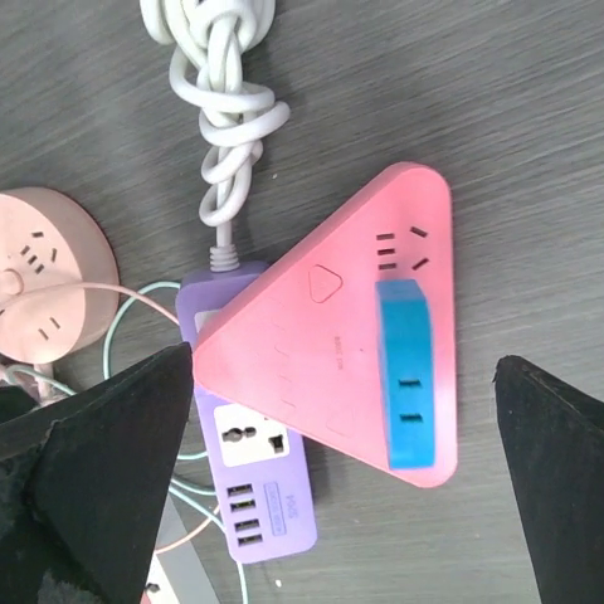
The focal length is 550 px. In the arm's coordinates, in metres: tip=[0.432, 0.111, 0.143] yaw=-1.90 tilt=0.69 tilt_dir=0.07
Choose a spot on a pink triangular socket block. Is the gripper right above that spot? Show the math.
Pink triangular socket block: pixel (285, 355)
Spot straight below the gripper: (376, 328)
Error right in the picture ≈ -0.049 m
Error up in the picture ≈ -0.026 m
Picture right, in the arm's axes = (cos(yaw), sin(yaw)) = (cos(-1.90), sin(-1.90)) = (-0.323, -0.946)
Picture up, in the arm's axes = (-sin(yaw), cos(yaw)) = (0.946, -0.323)
Move = error right · picture right + error up · picture up = -0.049 · (-0.323, -0.946) + (-0.026) · (0.946, -0.323) = (-0.009, 0.055) m
Target = tip + move = (0.432, 0.111) + (-0.009, 0.055) = (0.423, 0.166) m
Length of the move = √((-0.009)² + 0.055²) = 0.056 m
Lined up (within 0.02 m)? 0.056 ≥ 0.02, so no
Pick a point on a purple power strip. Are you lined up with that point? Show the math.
Purple power strip: pixel (254, 449)
Spot straight below the gripper: (376, 328)
Error right in the picture ≈ -0.078 m
Error up in the picture ≈ -0.089 m
Picture right, in the arm's axes = (cos(yaw), sin(yaw)) = (cos(-1.90), sin(-1.90)) = (-0.323, -0.946)
Picture up, in the arm's axes = (-sin(yaw), cos(yaw)) = (0.946, -0.323)
Move = error right · picture right + error up · picture up = -0.078 · (-0.323, -0.946) + (-0.089) · (0.946, -0.323) = (-0.059, 0.103) m
Target = tip + move = (0.432, 0.111) + (-0.059, 0.103) = (0.373, 0.214) m
Length of the move = √((-0.059)² + 0.103²) = 0.119 m
Lined up (within 0.02 m)? 0.119 ≥ 0.02, so no
